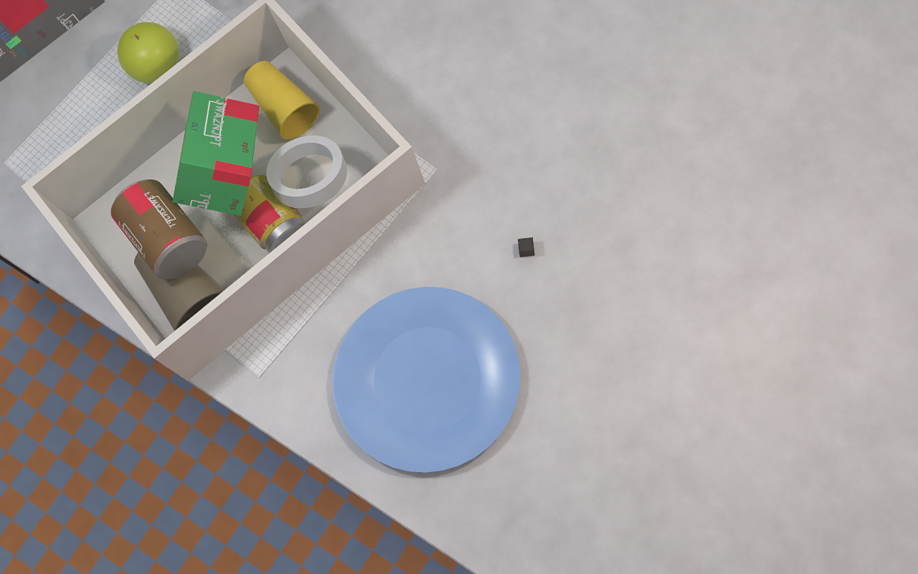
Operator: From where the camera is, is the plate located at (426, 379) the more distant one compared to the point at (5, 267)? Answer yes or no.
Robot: No.
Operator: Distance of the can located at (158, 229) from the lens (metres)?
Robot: 1.4 metres.
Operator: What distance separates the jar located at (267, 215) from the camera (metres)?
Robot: 1.4 metres.
